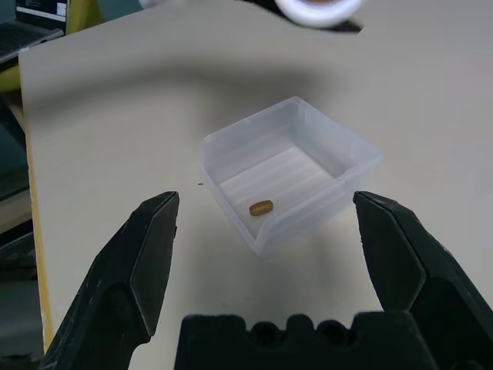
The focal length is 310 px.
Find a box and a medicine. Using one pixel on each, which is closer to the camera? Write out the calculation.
Box: at (286, 154), depth ≈ 26.2 cm
Medicine: at (263, 207), depth ≈ 22.1 cm
Depths: 22.1 < 26.2
Closer: medicine
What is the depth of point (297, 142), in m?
0.267
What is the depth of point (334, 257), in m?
0.197
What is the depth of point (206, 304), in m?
0.188
